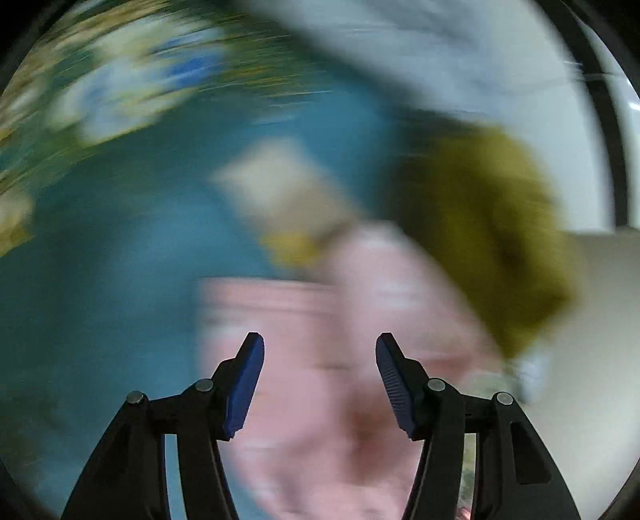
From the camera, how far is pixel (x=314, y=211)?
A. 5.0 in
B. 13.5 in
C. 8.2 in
C
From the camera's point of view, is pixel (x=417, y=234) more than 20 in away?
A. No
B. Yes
A
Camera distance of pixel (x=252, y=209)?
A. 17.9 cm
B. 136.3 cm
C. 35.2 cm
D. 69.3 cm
A
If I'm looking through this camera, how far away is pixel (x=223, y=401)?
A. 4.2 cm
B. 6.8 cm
B
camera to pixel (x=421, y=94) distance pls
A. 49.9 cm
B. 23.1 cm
B
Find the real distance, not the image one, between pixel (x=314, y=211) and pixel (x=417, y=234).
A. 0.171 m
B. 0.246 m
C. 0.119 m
C
